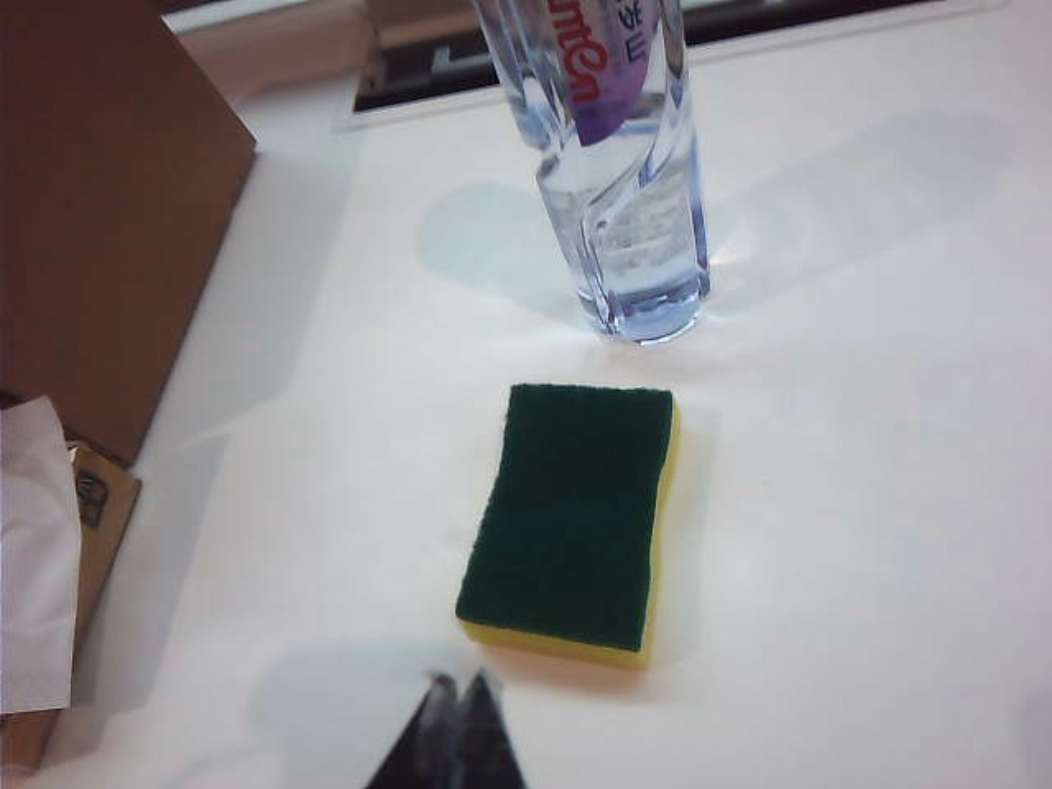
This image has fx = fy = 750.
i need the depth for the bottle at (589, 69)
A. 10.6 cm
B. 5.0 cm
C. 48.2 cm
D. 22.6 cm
D. 22.6 cm
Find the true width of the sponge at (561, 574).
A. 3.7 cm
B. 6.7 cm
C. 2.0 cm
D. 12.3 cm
B. 6.7 cm
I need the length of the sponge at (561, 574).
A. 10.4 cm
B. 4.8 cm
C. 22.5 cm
A. 10.4 cm
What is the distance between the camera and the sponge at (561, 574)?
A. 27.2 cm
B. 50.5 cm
A. 27.2 cm
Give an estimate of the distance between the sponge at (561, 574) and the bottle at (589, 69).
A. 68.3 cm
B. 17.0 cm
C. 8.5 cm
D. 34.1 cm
B. 17.0 cm
